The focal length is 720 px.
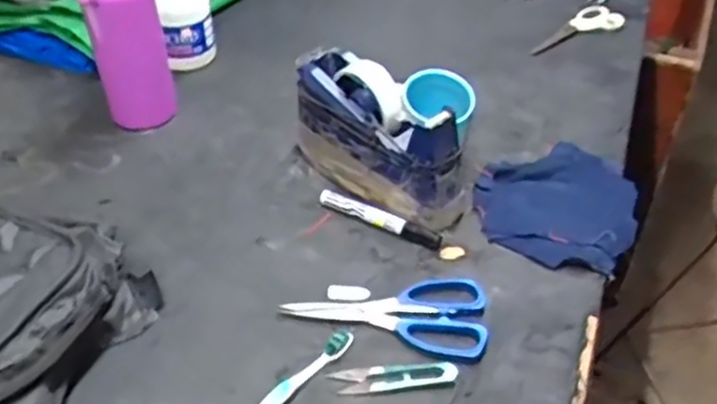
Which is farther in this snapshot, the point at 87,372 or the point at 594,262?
the point at 594,262

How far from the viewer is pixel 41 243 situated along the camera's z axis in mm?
617

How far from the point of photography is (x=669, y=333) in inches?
59.90

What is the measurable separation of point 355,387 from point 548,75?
54.3 centimetres

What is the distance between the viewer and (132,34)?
30.88 inches

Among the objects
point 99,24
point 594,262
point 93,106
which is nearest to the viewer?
point 594,262

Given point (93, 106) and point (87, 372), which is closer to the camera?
point (87, 372)

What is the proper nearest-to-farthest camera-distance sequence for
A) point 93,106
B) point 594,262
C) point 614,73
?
point 594,262 < point 93,106 < point 614,73

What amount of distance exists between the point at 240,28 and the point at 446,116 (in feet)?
2.007

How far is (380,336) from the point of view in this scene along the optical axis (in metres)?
0.623

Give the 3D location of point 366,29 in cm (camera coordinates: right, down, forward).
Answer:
(1.4, -31.0, 130.4)

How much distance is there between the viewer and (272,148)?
801 mm

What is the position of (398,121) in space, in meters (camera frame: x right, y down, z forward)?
(0.040, -0.080, 0.719)

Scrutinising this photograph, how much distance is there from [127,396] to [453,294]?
0.948 feet

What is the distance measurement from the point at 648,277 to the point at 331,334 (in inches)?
48.57

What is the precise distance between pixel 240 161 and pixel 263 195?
68 mm

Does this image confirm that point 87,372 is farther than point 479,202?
No

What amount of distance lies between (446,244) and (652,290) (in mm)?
1134

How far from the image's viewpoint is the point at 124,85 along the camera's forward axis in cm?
81.9

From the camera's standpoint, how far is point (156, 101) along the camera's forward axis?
0.836 meters

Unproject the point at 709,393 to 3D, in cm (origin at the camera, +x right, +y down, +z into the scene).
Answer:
(73.9, 40.3, 152.6)

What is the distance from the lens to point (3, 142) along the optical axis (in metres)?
0.831

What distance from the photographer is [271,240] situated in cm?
71.5
